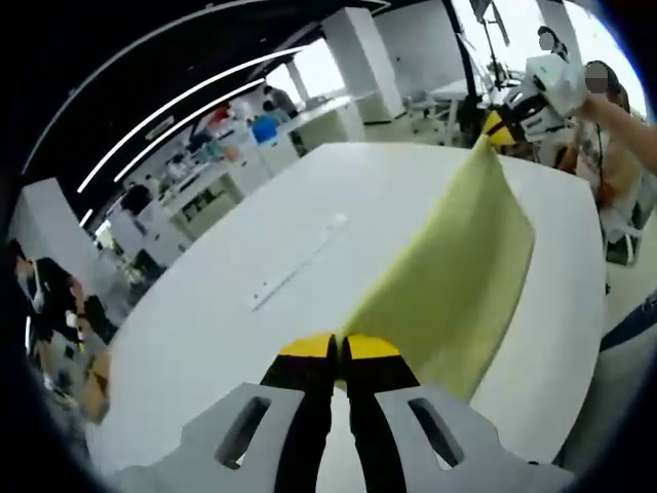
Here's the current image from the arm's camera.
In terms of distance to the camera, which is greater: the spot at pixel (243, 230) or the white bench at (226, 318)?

the spot at pixel (243, 230)

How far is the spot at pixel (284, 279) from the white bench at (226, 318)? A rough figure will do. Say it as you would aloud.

seventeen centimetres

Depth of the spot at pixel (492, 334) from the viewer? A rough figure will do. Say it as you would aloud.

nineteen centimetres

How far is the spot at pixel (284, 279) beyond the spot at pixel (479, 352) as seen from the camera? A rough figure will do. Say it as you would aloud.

twenty-seven centimetres

